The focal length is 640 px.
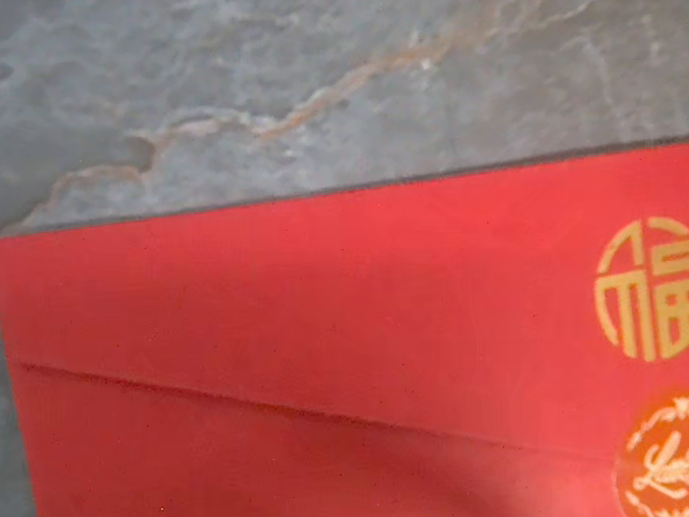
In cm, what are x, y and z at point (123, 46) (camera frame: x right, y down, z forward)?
(-3.3, -2.9, 10.0)

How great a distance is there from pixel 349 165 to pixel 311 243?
0.54 inches

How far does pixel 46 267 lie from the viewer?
95mm

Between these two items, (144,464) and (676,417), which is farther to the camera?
(676,417)

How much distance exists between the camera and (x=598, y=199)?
0.118 meters

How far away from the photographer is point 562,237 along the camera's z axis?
0.116 meters

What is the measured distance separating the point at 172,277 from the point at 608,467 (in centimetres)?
8.5

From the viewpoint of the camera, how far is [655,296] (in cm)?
12.1

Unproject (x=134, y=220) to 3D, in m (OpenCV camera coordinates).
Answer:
(-0.031, -0.005, 0.098)

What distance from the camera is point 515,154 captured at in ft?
0.377

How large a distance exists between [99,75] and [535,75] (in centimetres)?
7.3

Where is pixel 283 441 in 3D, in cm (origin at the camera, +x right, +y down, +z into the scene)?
(-1.0, 2.8, 10.0)

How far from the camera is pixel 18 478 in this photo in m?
0.092

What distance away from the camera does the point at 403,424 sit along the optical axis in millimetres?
105

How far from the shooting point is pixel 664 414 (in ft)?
0.391

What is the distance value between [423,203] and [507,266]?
19 mm

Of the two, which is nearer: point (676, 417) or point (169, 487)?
point (169, 487)

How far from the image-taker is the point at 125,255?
9.8 centimetres

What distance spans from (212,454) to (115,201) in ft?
0.127
